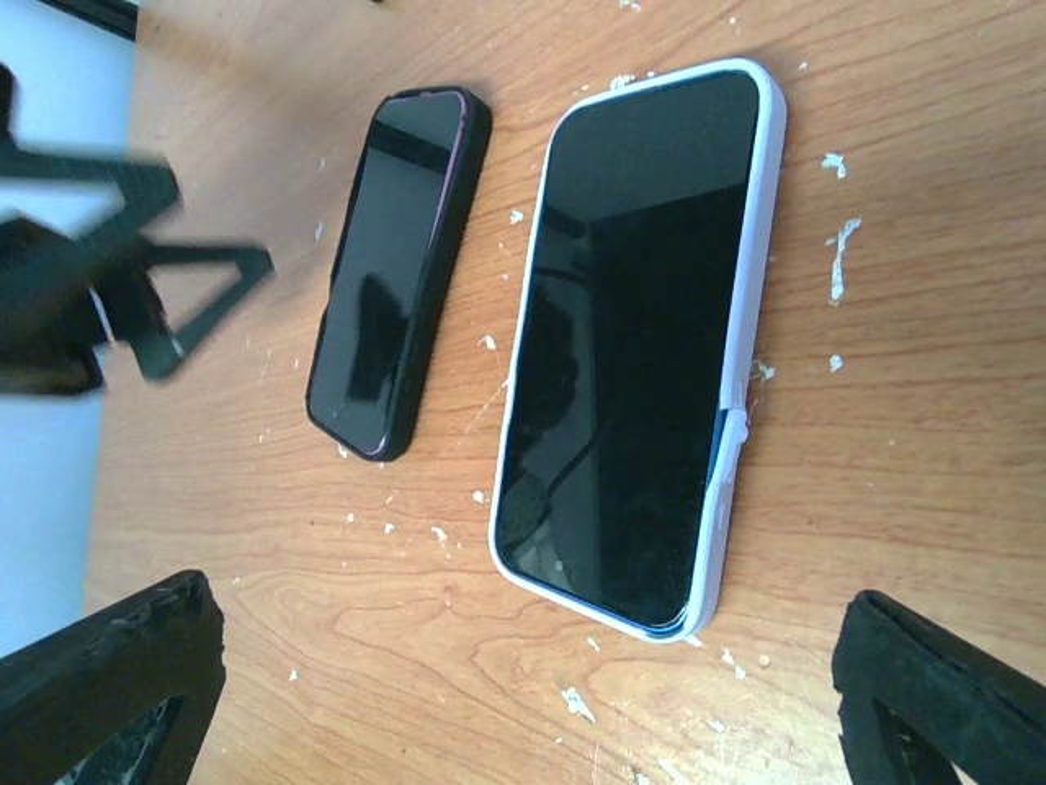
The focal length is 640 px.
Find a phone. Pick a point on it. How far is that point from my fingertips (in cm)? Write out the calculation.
Where the fingertips would meet: pixel (532, 607), depth: about 9.6 cm
Phone: pixel (626, 417), depth: about 17.5 cm
Forward = object depth - fingertip depth = 17.5 - 9.6 = 7.9 cm
Right of the fingertips: about 2.7 cm
Down from the fingertips: about -2.5 cm
Straight-line distance = sqrt(forward^2 + right^2 + down^2) = sqrt(7.9^2 + 2.7^2 + (-2.5)^2) = 8.7 cm
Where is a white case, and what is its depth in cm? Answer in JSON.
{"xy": [754, 249], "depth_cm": 15.6}
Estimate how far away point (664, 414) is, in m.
0.17
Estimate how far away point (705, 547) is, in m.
0.15
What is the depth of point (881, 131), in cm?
14.7
